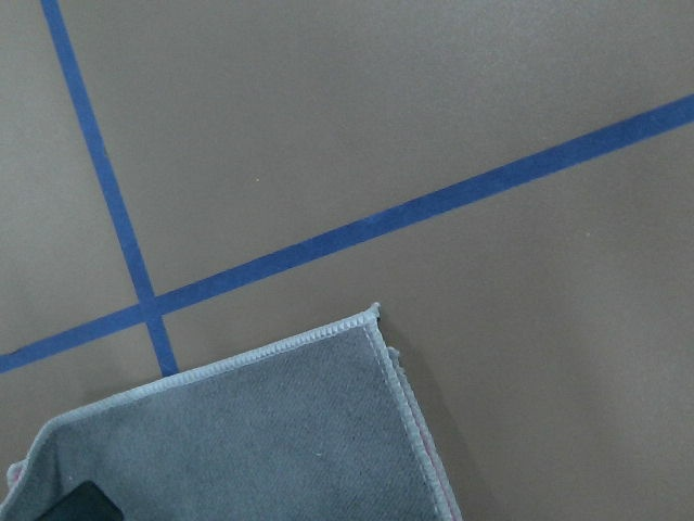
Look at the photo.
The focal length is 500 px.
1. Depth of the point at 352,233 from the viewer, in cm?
22.8 centimeters.
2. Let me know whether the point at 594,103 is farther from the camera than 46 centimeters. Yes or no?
No.
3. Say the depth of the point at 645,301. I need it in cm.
19.9 centimeters.
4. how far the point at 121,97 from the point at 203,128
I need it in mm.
50 millimeters.
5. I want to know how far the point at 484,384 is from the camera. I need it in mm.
216 millimeters.
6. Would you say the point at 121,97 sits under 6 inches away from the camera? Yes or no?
No.
